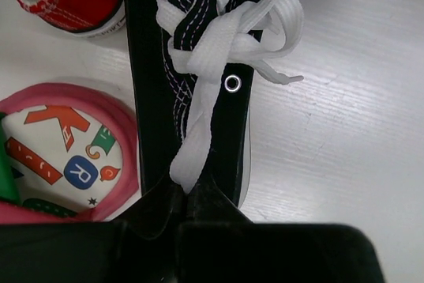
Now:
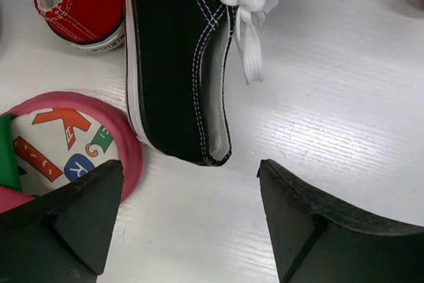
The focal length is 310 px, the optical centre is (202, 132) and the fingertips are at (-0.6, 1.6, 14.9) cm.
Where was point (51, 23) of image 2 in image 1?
[38, 15]
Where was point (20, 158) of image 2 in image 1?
[14, 160]
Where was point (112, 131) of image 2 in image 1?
[114, 131]
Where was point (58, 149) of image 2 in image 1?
[56, 151]
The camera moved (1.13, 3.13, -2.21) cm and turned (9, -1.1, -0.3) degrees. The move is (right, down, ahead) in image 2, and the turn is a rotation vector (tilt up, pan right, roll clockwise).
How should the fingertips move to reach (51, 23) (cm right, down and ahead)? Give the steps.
Same point in image 1: (38, 15)
Lens distortion: small
Corrected for the turn = (38, 15) rotated by (-9, 1.1, 0.3) degrees = (53, 68)
Shift in y = 68 - 23 = 45 px
Pixels from centre = 68 - 132 = -64 px
Depth = (focal length · move down - pixels from centre · move ahead) / shift = (310 · 3.13 - (-64) · (-2.21)) / 45 = (970.3 - 141.44) / 45 = 828.86 / 45 = 18.4 cm
Right of the camera = (x - centre x) · depth / focal length = (51 - 202) · 18.4 / 310 = -9.0 cm
Down from the camera = (y - centre y) · depth / focal length = (23 - 132) · 18.4 / 310 = -6.5 cm
From the fingertips = (right, down, depth) - fingertips = (-9.0, -6.5, 18.4) - (-0.6, 1.6, 14.9) = (-8.4, -8.1, 3.5) cm
Between the fingers? no
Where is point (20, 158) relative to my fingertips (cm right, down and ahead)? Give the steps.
Same point in image 1: (14, 160)
Lens distortion: small
Corrected for the turn = (14, 160) rotated by (-9, 1.1, 0.3) degrees = (17, 209)
Shift in y = 209 - 158 = 51 px
Pixels from centre = 209 - 132 = 77 px
Depth = (focal length · move down - pixels from centre · move ahead) / shift = (310 · 3.13 - 77 · (-2.21)) / 51 = (970.3 - (-170.17)) / 51 = 1140.47 / 51 = 22.4 cm
Right of the camera ≈ -13.3 cm
Down from the camera ≈ 1.9 cm
From the fingertips = (right, down, depth) - fingertips = (-13.3, 1.9, 22.4) - (-0.6, 1.6, 14.9) = (-12.7, 0.3, 7.5) cm
Between the fingers? no
